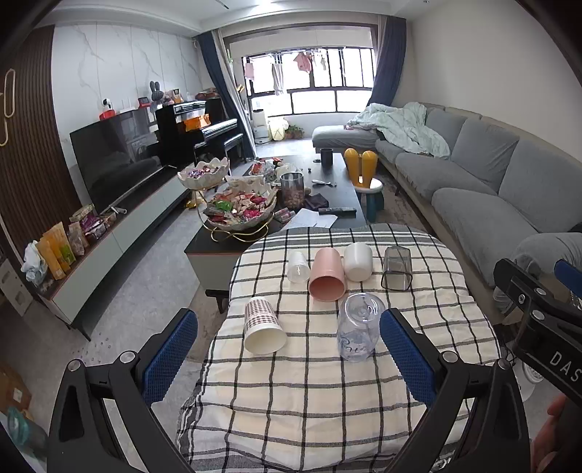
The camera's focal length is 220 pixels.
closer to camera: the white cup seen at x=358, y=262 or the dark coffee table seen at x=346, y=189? The white cup.
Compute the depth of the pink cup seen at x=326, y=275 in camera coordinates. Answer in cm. Approximately 41.0cm.
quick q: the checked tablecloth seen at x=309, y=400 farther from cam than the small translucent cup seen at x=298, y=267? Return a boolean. False
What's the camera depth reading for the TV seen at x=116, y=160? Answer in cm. Approximately 137.3cm.
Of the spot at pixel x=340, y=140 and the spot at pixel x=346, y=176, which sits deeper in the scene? The spot at pixel x=340, y=140.
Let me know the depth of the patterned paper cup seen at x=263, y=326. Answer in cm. Approximately 33.9cm.
